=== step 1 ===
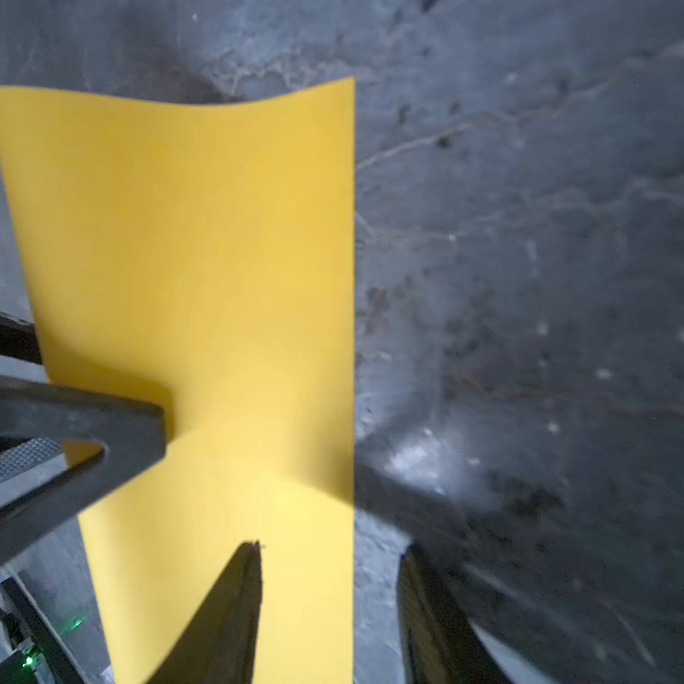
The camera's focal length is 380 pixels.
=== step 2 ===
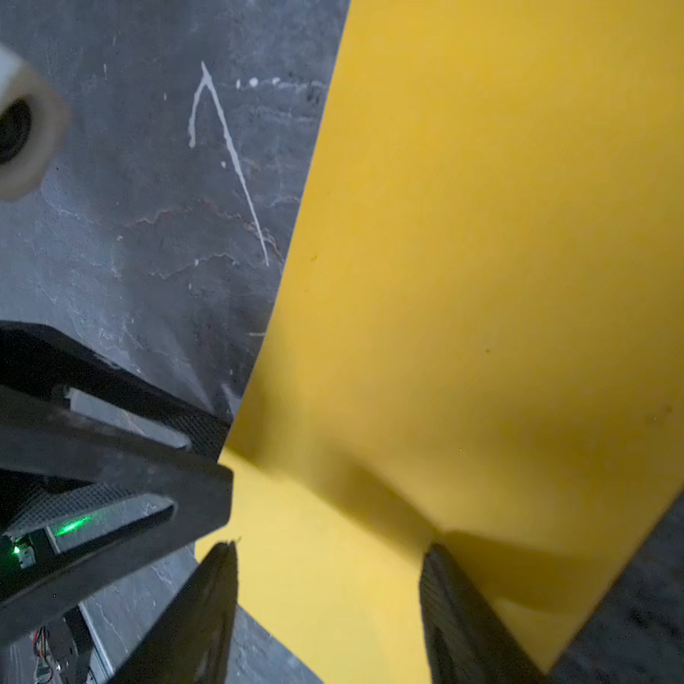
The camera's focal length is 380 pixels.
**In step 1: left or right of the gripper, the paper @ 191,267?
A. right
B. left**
B

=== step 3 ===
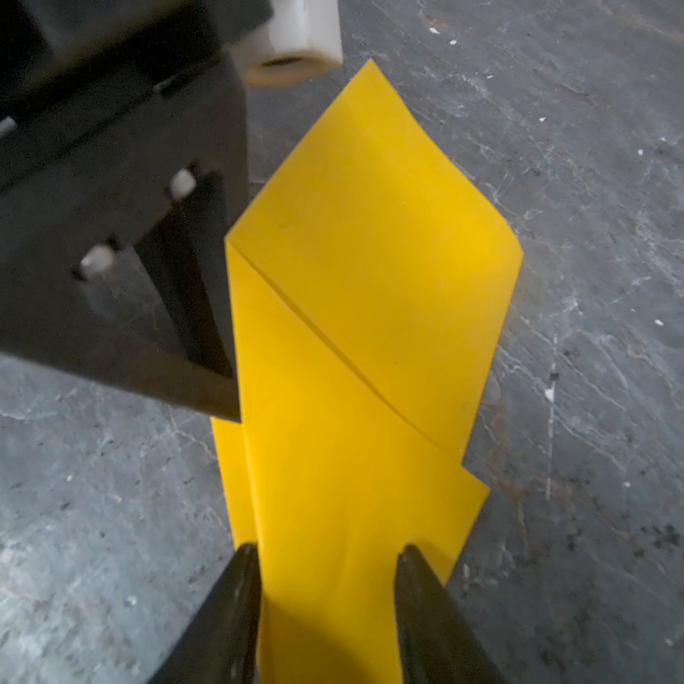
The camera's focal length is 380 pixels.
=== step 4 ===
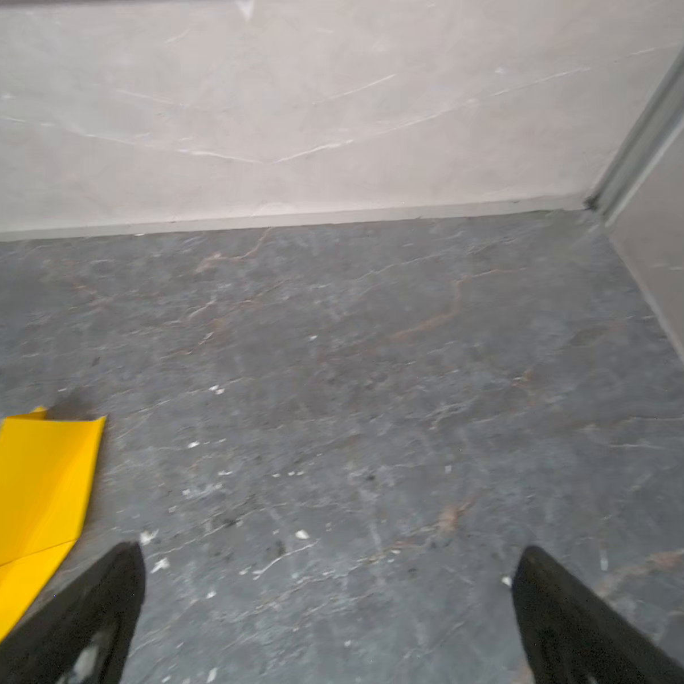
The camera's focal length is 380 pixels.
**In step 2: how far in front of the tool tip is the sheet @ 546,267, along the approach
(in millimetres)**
9mm

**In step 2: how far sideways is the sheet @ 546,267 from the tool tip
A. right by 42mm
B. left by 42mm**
A

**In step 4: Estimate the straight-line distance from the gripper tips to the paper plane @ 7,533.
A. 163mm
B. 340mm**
B

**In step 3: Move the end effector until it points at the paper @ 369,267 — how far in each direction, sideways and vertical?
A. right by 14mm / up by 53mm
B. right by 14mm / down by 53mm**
A

